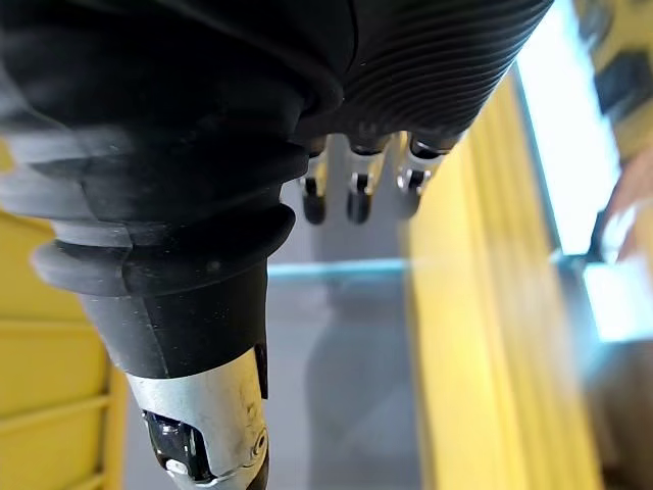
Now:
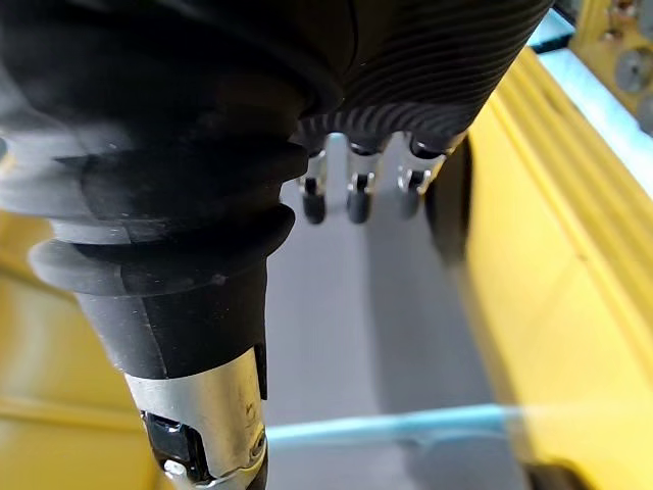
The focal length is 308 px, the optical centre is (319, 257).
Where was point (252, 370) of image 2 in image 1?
on the gripper
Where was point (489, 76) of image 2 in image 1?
on the gripper
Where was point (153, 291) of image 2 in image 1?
on the gripper
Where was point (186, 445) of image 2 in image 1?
on the gripper
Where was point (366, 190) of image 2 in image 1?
on the gripper
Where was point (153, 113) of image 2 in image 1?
on the gripper
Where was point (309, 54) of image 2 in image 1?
on the gripper
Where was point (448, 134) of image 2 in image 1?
on the gripper
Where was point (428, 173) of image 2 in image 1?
on the gripper
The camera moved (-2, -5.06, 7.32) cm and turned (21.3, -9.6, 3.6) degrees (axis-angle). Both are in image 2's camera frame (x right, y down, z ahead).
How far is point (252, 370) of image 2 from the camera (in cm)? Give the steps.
In image 1: it moves with the camera, so can't triangulate
Depth by eye ≈ 10.0 cm
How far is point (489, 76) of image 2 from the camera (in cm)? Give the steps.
In image 1: it moves with the camera, so can't triangulate
Depth by eye ≈ 8.9 cm
